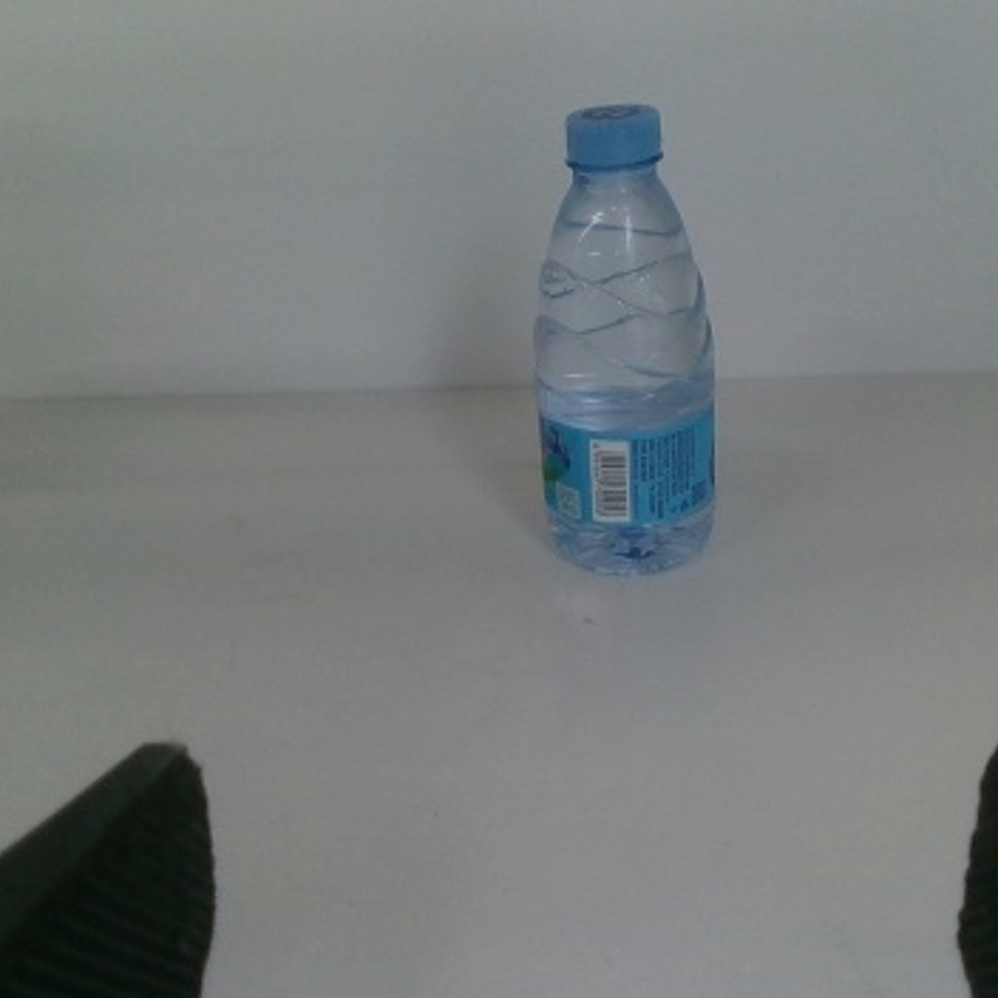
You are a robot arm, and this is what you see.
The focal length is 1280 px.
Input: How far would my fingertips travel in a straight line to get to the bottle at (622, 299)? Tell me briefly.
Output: Distance from the fingertips to the bottle at (622, 299): 342 millimetres.
